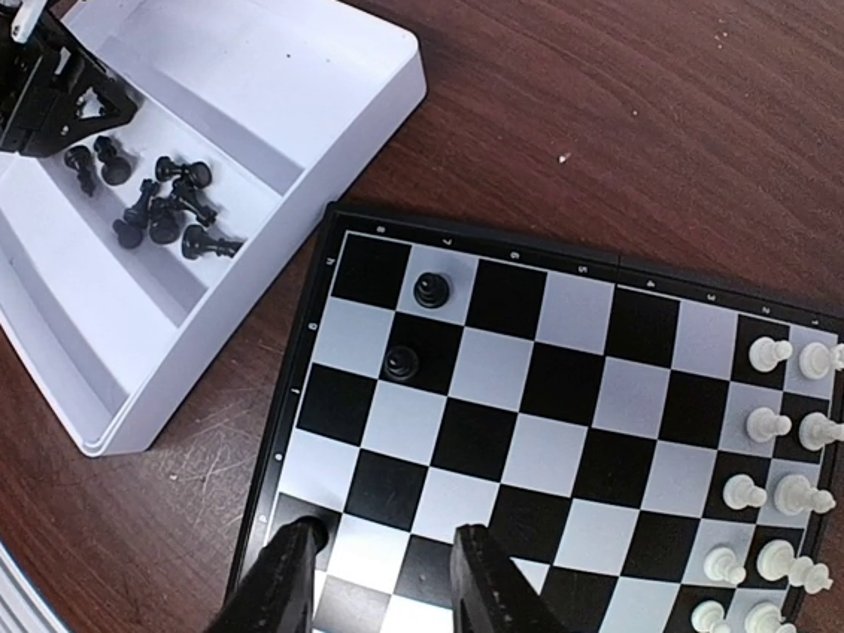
* **L/R of the black pawn located at 431,291 w.r.t. gripper:** Right.
* **sideways move to the board located at 570,417:** Right 81 mm.
* **tool-frame move to the white partitioned plastic tray located at 269,82:** Left 67 mm, then up 82 mm, then forward 251 mm.
* **the board located at 570,417 ahead of fingertips along the approach axis:** 97 mm.
